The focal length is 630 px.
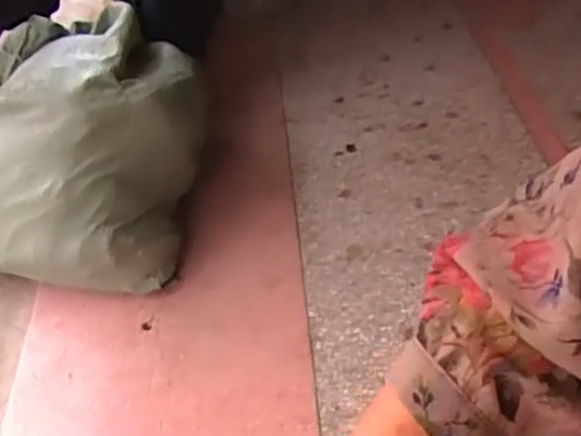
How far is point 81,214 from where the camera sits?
43.44 inches

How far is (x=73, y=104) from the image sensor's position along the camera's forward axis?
3.376ft

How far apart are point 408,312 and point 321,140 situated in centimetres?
57.9

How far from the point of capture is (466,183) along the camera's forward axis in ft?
4.501

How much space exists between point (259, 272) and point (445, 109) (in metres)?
0.691

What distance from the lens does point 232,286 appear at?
118.6cm

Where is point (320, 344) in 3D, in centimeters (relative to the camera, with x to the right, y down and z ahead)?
(5.2, 22.0, 110.6)

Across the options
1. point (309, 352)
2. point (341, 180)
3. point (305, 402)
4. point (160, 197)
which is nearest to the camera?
point (305, 402)

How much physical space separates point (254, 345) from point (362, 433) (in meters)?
0.812

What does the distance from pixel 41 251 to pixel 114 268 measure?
0.418 ft

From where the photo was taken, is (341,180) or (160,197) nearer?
(160,197)

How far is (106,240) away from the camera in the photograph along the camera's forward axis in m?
1.078

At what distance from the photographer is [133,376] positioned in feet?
3.455

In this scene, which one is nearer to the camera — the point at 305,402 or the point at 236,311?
the point at 305,402

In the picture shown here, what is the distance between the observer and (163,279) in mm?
1156

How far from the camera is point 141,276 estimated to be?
1148mm

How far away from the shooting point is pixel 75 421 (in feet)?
3.313

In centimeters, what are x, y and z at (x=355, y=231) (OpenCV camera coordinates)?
(13.3, 2.8, 129.3)

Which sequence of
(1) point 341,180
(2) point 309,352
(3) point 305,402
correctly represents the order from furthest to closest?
(1) point 341,180 → (2) point 309,352 → (3) point 305,402

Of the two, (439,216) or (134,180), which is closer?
(134,180)

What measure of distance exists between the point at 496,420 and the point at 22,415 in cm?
93.2

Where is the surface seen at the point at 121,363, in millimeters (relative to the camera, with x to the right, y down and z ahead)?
(-286, 245, 1068)

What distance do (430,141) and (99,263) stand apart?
81.4 cm
